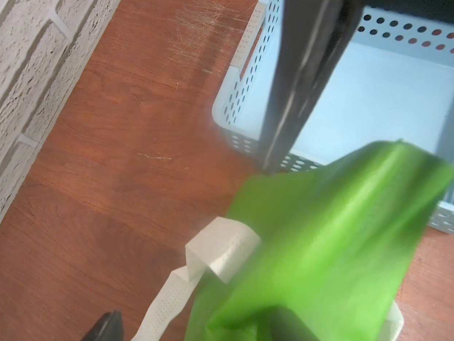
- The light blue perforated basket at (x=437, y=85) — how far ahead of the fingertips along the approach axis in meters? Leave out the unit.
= 0.260
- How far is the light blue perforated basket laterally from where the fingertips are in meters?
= 0.299 to the right
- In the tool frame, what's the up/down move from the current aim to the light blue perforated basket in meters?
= 0.050 up
